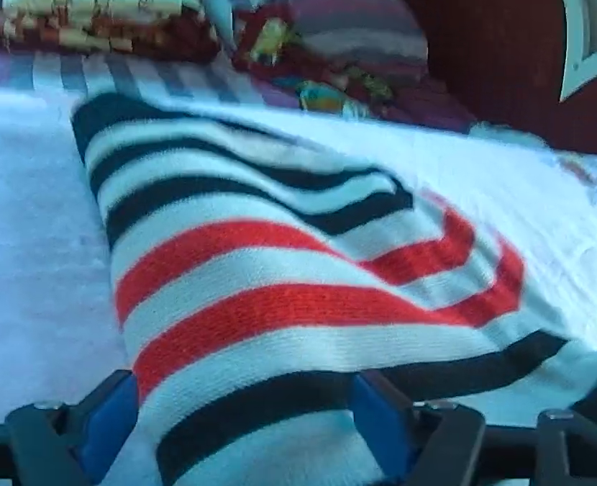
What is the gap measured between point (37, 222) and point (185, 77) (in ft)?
2.965

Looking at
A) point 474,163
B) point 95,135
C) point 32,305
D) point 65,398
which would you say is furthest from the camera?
point 474,163

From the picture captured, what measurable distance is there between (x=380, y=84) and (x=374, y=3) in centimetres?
21.4

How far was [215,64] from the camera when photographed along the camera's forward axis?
1.155 metres

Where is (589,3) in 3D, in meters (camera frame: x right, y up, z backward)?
(0.797, 0.641, -1.182)

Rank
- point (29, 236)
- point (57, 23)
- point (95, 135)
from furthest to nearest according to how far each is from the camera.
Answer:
point (57, 23) → point (95, 135) → point (29, 236)

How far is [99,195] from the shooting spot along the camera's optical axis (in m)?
0.240

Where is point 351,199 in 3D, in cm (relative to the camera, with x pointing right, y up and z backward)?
(3.0, 2.5, -29.8)

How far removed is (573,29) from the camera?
3.875 ft

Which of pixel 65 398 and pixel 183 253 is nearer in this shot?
pixel 65 398

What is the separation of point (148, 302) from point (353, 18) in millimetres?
1226

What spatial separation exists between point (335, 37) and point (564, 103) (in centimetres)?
61.4

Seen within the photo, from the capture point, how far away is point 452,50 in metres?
1.510

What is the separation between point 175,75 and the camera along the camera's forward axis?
105.2 centimetres

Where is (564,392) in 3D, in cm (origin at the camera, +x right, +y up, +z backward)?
(11.8, -6.4, -20.7)

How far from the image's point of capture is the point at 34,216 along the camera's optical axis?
23.2 cm

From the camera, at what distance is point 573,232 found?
0.477 metres

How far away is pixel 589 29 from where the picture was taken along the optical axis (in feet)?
3.833

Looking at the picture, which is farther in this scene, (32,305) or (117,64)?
(117,64)

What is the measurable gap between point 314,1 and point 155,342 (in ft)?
4.019

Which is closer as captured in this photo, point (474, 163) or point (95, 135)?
point (95, 135)

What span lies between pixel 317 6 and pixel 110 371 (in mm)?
1218

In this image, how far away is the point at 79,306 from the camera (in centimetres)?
20.5
